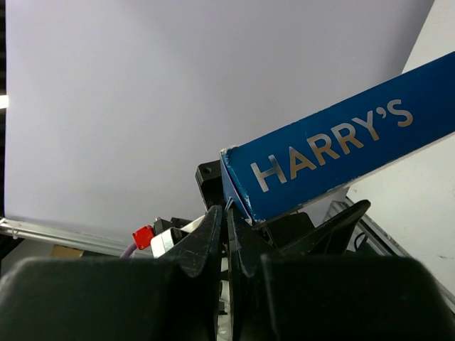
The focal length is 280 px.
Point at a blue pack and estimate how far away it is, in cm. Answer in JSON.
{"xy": [293, 166], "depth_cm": 11.5}
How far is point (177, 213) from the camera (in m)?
0.816
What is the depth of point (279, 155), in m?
0.118
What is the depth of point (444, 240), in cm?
47.0
